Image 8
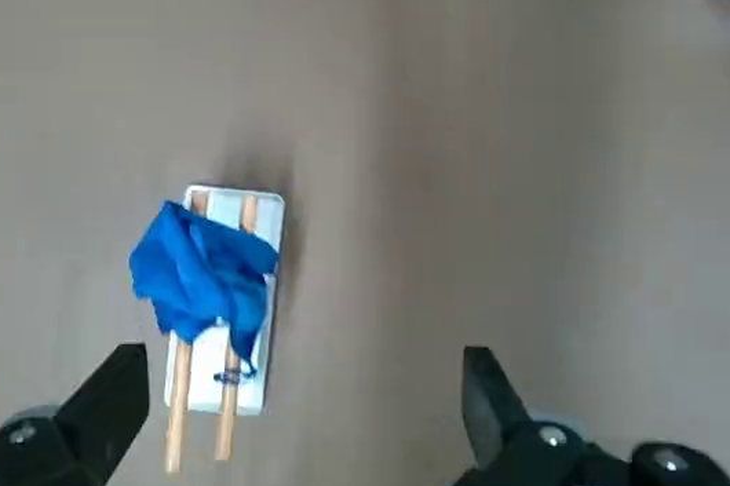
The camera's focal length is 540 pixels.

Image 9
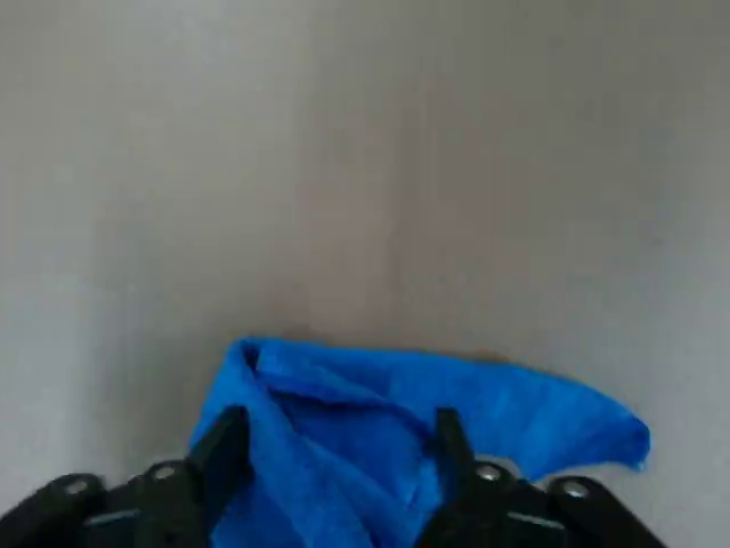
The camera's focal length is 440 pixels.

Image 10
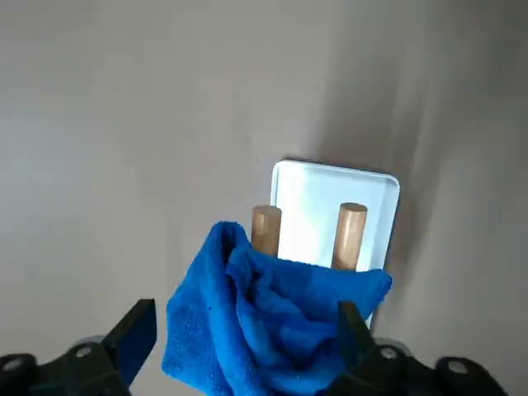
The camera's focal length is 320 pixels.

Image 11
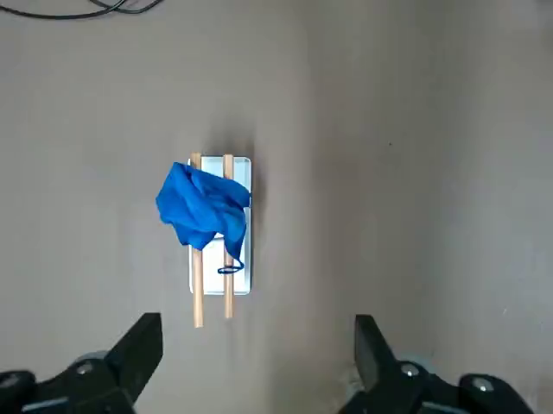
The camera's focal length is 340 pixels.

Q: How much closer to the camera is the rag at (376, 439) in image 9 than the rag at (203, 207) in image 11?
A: 24.8 centimetres.
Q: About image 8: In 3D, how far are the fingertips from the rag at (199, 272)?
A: 27.0 centimetres.
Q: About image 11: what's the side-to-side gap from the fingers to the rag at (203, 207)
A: 8.5 centimetres to the left.
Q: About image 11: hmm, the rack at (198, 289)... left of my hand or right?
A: Left.
